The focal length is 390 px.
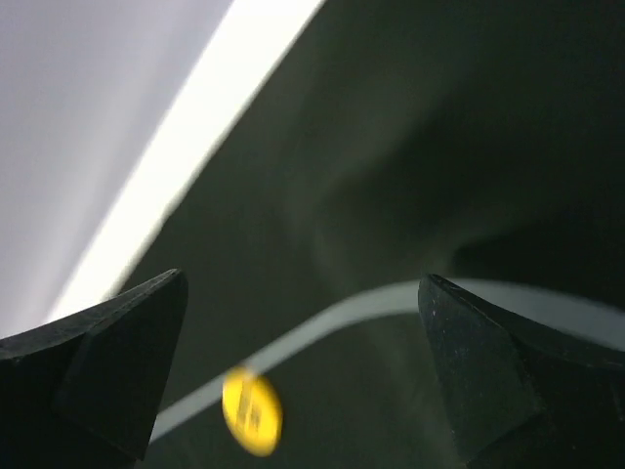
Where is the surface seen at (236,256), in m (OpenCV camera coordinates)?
(-0.046, 0.015, 0.242)

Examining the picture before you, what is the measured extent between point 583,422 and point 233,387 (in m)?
0.24

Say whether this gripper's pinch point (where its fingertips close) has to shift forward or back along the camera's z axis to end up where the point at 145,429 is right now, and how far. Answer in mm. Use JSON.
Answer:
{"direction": "back", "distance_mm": 35}

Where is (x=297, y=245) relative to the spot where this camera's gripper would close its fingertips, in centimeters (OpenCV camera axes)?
(-0.4, -1.2, 6.3)

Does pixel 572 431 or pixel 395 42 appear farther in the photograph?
pixel 395 42

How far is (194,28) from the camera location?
22.2cm

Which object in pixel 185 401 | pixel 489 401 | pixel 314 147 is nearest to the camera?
pixel 489 401

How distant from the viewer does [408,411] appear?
0.617 feet

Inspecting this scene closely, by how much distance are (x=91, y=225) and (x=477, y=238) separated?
324 millimetres

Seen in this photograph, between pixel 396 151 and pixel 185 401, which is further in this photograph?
pixel 185 401

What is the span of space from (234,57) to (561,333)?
20.2cm

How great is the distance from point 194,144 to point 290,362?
0.492 feet

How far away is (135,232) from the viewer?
30.8 centimetres

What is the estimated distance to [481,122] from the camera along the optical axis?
14.7 cm

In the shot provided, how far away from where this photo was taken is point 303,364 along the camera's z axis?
0.23 m

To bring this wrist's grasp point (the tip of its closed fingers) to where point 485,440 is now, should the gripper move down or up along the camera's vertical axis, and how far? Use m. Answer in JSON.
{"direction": "down", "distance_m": 0.033}

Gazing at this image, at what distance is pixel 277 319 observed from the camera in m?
0.23

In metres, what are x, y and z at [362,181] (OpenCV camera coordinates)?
(0.025, -0.025, 0.182)

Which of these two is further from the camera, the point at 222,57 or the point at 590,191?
the point at 222,57

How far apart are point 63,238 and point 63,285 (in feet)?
0.31

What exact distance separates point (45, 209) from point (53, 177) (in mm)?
38

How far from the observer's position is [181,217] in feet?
0.88

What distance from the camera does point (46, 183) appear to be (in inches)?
11.00

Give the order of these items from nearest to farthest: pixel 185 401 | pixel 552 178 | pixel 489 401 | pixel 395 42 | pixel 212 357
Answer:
pixel 489 401
pixel 552 178
pixel 395 42
pixel 212 357
pixel 185 401

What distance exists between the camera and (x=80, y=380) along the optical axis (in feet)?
0.27

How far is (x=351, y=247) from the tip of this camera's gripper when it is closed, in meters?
0.05

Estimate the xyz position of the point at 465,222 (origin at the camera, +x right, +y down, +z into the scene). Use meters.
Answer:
(0.064, -0.005, 0.158)
